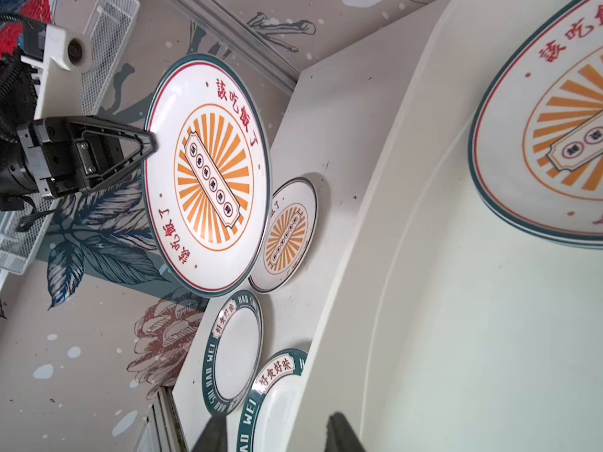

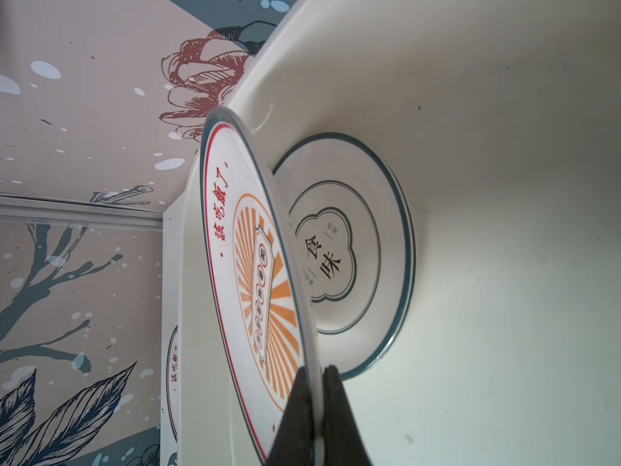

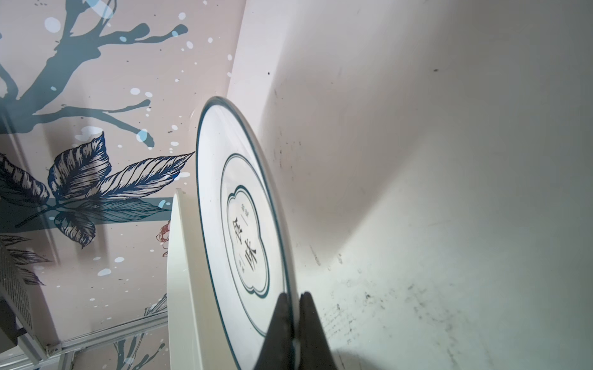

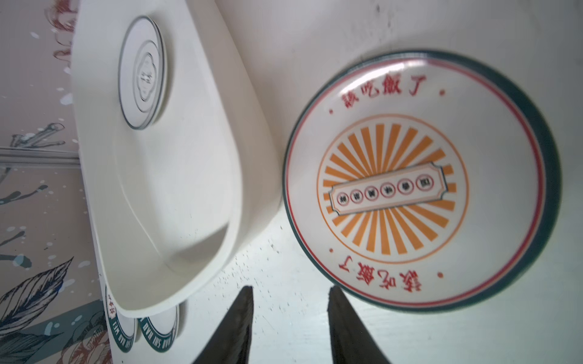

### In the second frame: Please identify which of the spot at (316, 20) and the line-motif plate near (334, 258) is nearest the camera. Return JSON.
{"value": "spot at (316, 20)"}

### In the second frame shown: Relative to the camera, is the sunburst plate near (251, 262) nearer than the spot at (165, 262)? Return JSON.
{"value": true}

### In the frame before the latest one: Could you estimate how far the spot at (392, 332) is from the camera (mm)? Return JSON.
{"value_mm": 148}

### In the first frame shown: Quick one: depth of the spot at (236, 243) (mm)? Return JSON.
{"value_mm": 240}

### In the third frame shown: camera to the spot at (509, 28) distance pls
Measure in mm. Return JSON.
{"value_mm": 99}

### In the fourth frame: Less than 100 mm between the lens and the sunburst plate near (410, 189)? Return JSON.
{"value": false}

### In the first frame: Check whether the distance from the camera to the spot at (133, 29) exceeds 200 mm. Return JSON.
{"value": true}

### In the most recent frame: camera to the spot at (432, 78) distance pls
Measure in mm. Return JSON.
{"value_mm": 148}

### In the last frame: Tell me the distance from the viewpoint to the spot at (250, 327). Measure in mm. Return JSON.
{"value_mm": 91}

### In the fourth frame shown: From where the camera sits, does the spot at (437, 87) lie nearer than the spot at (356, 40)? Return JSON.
{"value": true}

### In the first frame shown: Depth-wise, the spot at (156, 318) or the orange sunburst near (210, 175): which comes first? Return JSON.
{"value": "orange sunburst near (210, 175)"}

